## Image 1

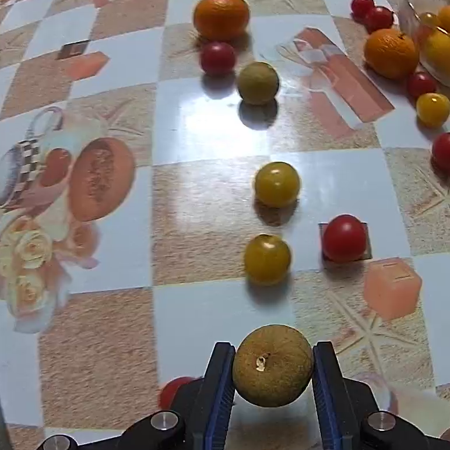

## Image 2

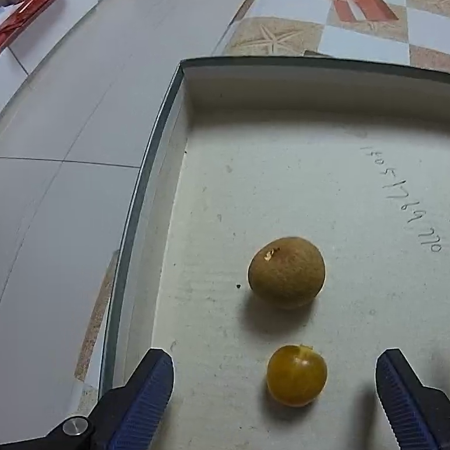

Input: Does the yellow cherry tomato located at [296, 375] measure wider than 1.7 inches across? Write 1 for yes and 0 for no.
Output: 0
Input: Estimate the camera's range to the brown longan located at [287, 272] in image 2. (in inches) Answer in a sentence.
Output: In camera coordinates, the brown longan located at [287, 272] in image 2 has a depth of 4.8 inches.
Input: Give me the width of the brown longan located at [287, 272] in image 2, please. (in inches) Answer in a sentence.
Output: The width of the brown longan located at [287, 272] in image 2 is 1.1 inches.
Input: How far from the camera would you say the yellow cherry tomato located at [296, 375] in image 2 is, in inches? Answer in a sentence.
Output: The yellow cherry tomato located at [296, 375] in image 2 lies at roughly 4.5 inches from the camera.
